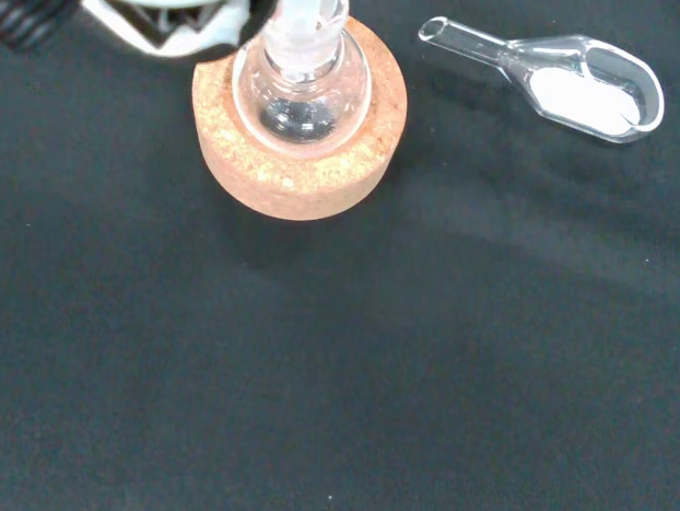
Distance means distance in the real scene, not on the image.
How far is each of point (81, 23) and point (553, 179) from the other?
0.673 feet

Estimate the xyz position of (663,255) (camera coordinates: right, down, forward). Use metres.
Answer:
(0.135, 0.000, 0.280)

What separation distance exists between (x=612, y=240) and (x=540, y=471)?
100mm

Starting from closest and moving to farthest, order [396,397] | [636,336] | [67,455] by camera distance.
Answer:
[67,455] → [396,397] → [636,336]

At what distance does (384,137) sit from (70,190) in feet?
0.390

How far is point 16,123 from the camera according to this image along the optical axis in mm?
257

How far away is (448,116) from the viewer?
11.25 inches

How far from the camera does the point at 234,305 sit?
0.248m

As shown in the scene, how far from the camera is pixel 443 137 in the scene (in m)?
0.282

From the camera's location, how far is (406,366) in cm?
25.1

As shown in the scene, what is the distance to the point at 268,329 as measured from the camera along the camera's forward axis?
0.811ft

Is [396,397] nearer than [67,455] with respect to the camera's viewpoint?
No

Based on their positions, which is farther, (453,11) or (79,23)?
(453,11)

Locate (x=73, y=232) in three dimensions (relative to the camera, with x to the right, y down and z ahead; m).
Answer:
(-0.098, -0.008, 0.248)

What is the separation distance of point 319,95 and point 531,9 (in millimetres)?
133

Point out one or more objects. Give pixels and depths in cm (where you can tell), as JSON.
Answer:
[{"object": "glass scoop", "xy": [582, 86]}, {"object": "flask", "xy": [303, 93], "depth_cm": 23.5}]

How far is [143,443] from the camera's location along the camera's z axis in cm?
22.9

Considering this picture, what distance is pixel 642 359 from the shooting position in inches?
10.43
